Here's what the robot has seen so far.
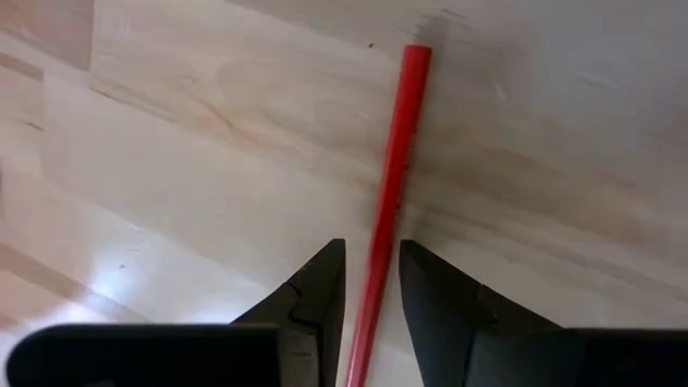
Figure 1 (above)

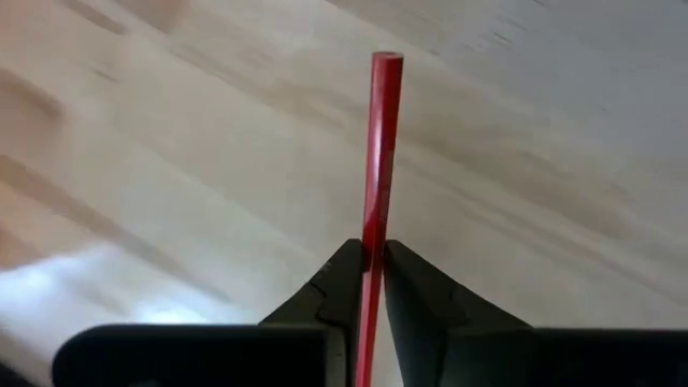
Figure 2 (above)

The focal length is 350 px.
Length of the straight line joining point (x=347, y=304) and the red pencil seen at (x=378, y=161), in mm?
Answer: Just about 43 millimeters.
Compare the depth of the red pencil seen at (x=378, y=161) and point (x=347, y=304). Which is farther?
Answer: Farther: the red pencil seen at (x=378, y=161)
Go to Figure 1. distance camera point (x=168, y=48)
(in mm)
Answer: 115 millimeters or so.
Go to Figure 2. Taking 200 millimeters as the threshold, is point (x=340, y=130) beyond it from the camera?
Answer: Nope
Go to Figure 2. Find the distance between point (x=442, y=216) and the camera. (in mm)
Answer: 134 millimeters.
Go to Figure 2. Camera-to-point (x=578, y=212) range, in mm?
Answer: 122 millimeters from the camera.
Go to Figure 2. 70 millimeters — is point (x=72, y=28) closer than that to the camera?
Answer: Nope
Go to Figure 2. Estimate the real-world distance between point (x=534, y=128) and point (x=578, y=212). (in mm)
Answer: Close to 34 millimeters.
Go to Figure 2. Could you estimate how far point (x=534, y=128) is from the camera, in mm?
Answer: 118 millimeters.
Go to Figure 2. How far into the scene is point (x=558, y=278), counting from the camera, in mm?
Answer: 129 millimeters or so.
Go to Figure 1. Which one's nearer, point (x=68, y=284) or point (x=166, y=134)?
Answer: Point (x=166, y=134), I think.
